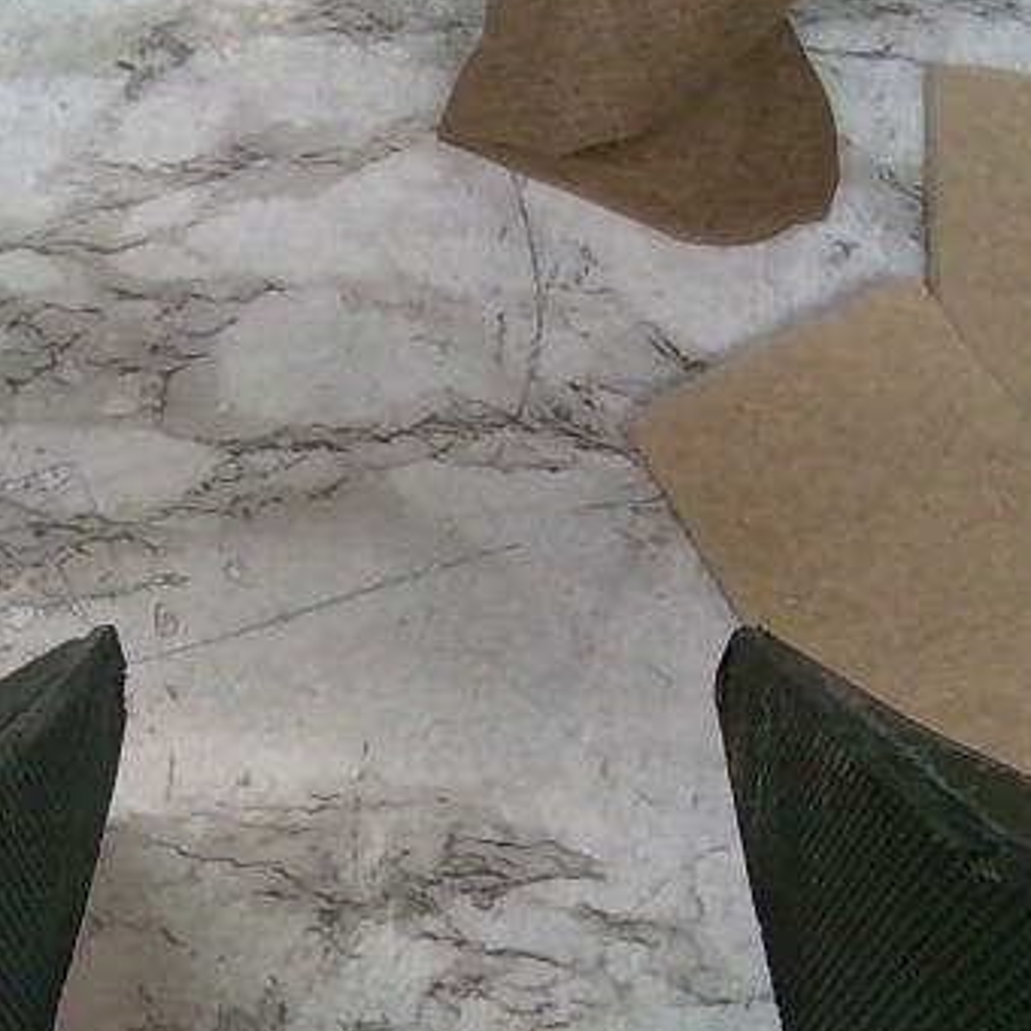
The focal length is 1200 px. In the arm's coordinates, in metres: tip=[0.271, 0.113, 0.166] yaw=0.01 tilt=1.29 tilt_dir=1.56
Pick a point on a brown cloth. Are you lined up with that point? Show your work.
Brown cloth: at (638, 77)
Going straight down, the gripper lands at: (368, 854)
Offset right in the picture ≈ 0.059 m
Offset up in the picture ≈ 0.174 m
Picture right, in the arm's axes = (cos(yaw), sin(yaw)) = (cos(0.01), sin(0.01)) = (1.000, 0.010)
Picture up, in the arm's axes = (-sin(yaw), cos(yaw)) = (-0.010, 1.000)
Move = offset right × picture right + offset up × picture up = 0.059 × (1.000, 0.010) + 0.174 × (-0.010, 1.000) = (0.057, 0.175) m
Target = tip + move = (0.271, 0.113) + (0.057, 0.175) = (0.328, 0.288) m
Distance to move = √(0.057² + 0.175²) = 0.184 m
Lined up (within 0.02 m)? 0.184 ≥ 0.02, so no
